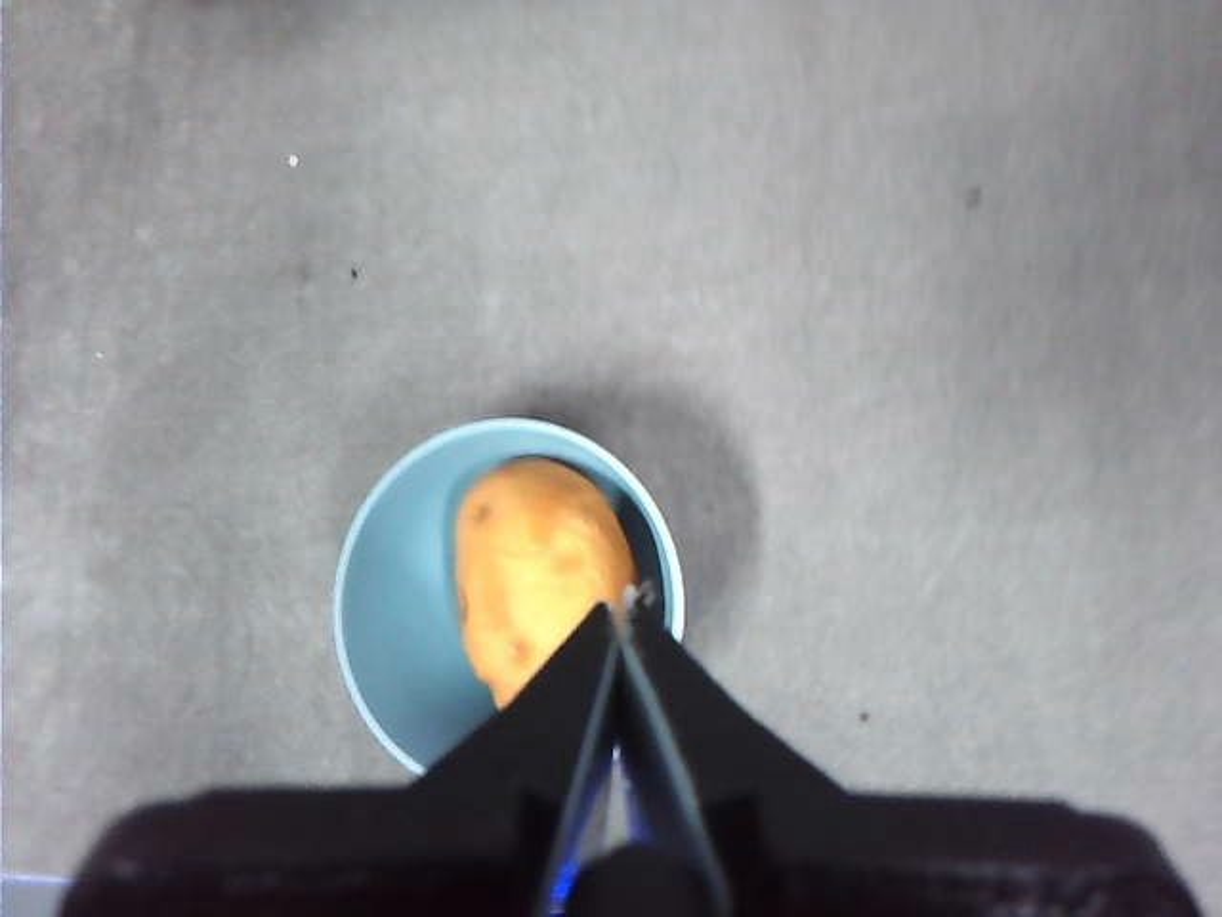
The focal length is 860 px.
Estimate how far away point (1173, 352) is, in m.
0.284
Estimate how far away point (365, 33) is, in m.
0.380
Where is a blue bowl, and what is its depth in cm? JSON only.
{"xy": [417, 692], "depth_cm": 29.6}
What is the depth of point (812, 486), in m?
0.308
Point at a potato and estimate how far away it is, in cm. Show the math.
Location: (545, 553)
Opposite edges: (462, 621), (600, 492)
Size in pixels = √((600 − 462)² + (621 − 492)²) = 189 px
Actual size ≈ 6.1 cm
Distance from the camera = focal length × actual size ÷ size in pixels = 860 × 6.1 ÷ 189 = 27.8 cm
